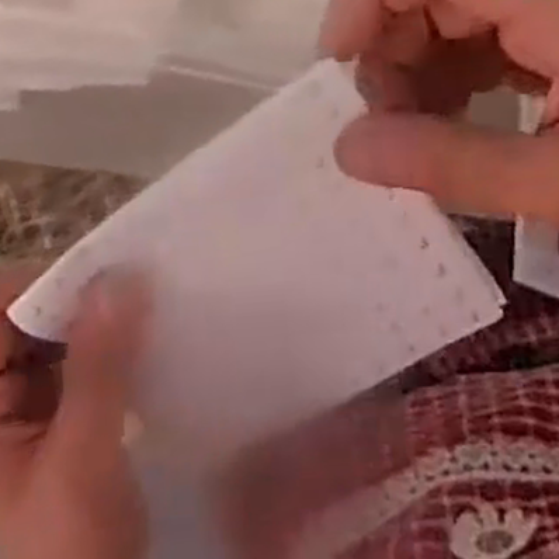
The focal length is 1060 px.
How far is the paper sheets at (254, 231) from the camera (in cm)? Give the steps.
Edges: (23, 331), (364, 103)
Actual size ≈ 13.4 cm
Apparent size = √((364 − 23)² + (331 − 103)²) = 410 px
Depth = focal length × actual size ÷ apparent size = 1060 × 13.4 ÷ 410 = 34.6 cm
